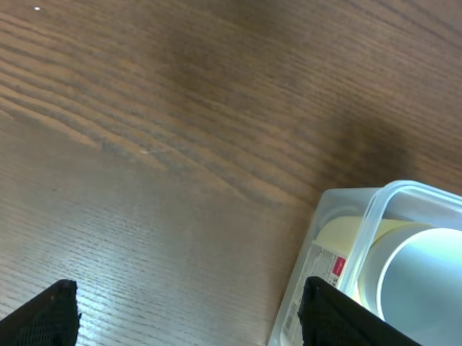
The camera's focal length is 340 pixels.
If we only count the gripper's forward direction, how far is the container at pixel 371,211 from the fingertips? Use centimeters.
Roughly 10.7 centimeters.

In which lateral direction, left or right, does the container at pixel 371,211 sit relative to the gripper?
Right.

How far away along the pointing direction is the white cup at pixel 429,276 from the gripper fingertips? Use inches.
Roughly 4.3 inches.

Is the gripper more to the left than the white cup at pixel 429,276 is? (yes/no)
Yes.

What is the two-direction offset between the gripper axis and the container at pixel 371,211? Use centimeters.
Right by 11.8 centimeters, down by 3.9 centimeters.

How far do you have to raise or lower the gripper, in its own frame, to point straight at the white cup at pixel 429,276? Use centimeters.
Down by 9.4 centimeters.

